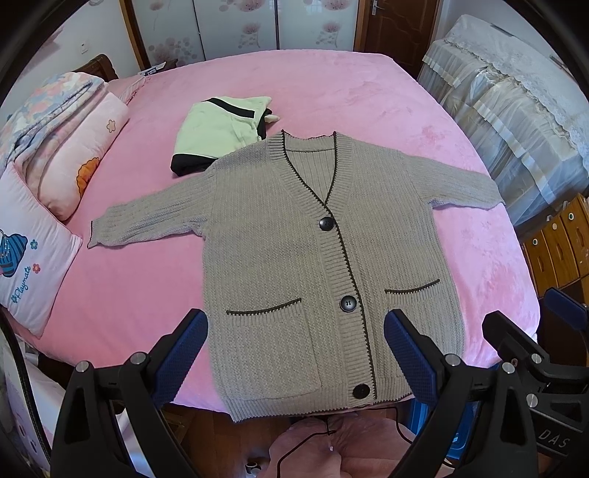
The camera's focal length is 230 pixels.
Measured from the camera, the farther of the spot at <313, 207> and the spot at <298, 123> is the spot at <298, 123>.
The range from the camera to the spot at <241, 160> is 52 cm.
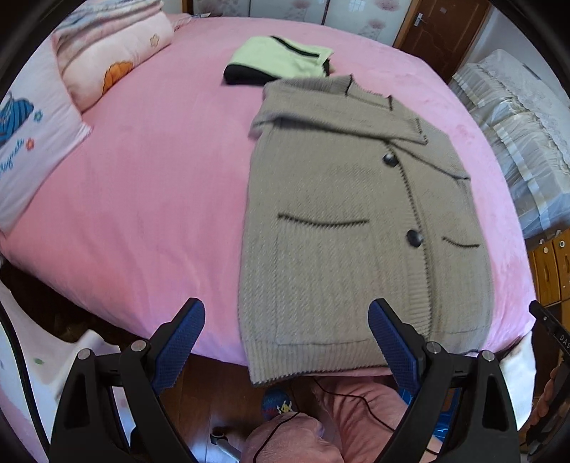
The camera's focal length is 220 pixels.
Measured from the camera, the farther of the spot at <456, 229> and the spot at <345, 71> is the spot at <345, 71>.
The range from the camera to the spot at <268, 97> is 40 cm.
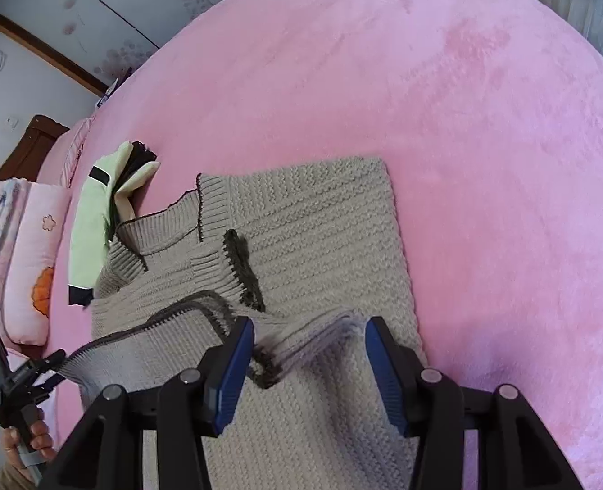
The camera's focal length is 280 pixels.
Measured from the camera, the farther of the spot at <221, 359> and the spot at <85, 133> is the spot at <85, 133>.
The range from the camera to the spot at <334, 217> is 23 cm.
